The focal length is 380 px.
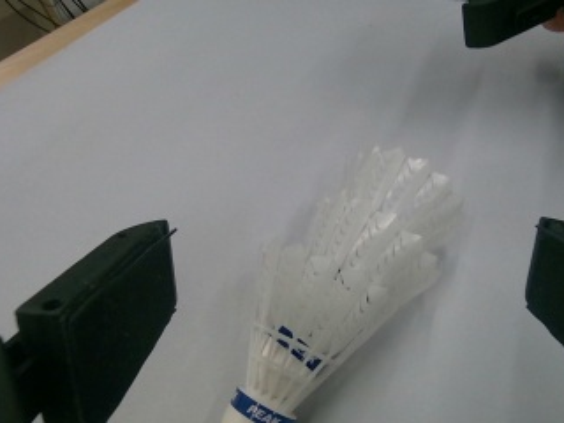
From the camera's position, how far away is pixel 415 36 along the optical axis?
336 millimetres

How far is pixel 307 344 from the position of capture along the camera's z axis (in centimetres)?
14.4

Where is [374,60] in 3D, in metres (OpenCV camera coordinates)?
(0.079, -0.128, 0.319)

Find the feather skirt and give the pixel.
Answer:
[376,230]

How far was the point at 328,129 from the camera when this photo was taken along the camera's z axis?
27.2cm

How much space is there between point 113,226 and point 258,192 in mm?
90

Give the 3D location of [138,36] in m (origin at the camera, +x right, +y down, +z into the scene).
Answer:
(-0.147, -0.181, 0.403)

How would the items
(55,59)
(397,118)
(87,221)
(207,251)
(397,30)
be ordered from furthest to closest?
1. (55,59)
2. (397,30)
3. (397,118)
4. (87,221)
5. (207,251)

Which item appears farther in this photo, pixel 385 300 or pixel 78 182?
pixel 78 182

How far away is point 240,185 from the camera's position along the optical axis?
0.25 meters

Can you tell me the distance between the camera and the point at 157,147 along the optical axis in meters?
0.28

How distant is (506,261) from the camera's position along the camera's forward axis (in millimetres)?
187

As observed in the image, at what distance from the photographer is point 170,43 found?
38.6cm

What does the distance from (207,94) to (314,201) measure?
0.494 ft

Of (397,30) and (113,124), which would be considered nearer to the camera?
(113,124)

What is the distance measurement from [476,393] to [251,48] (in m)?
0.33

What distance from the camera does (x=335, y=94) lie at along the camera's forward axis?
11.71 inches

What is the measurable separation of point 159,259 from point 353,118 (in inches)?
8.78
